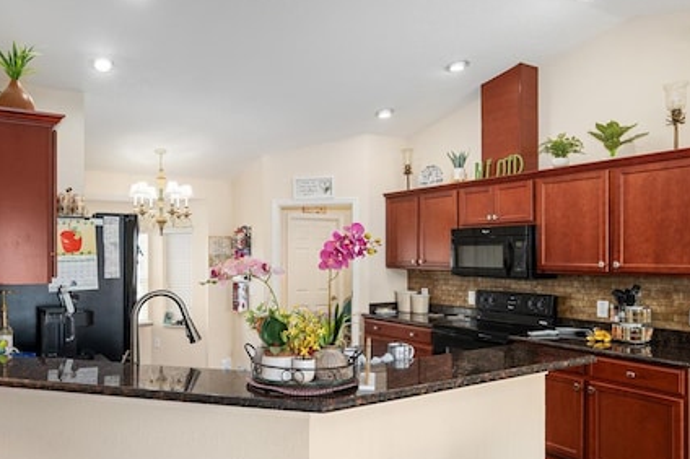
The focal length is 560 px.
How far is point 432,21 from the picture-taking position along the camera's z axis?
3.62 meters

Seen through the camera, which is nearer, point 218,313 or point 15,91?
point 15,91

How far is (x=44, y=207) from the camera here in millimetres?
2317

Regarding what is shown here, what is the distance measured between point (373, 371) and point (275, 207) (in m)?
3.92

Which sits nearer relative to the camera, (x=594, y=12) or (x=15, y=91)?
(x=15, y=91)

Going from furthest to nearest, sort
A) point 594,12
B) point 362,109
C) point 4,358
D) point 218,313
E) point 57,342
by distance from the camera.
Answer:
point 218,313, point 362,109, point 594,12, point 57,342, point 4,358

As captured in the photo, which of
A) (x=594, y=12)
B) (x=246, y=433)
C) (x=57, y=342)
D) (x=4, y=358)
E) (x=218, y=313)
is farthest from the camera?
(x=218, y=313)

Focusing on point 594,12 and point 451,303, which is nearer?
point 594,12

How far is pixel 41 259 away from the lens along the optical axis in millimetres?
2306

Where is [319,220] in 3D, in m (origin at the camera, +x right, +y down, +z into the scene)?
(-0.29, -0.09, 6.15)

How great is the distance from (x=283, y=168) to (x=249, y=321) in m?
4.10

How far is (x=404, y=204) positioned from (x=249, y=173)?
1873mm

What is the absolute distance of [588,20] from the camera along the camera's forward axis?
3.99 m

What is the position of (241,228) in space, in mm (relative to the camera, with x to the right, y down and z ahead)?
(-1188, -8, 6254)

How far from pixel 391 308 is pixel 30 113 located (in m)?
4.00

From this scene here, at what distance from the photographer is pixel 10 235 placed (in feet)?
7.33

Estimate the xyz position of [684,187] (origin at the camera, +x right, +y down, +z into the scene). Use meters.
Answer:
(1.93, -0.23, 3.47)

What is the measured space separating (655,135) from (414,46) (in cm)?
168

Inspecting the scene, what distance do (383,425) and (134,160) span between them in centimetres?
453

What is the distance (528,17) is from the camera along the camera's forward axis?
375 cm

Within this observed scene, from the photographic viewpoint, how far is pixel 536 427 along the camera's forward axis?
8.08 feet

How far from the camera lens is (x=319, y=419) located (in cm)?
173

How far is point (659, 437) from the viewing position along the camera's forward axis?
3.27 meters
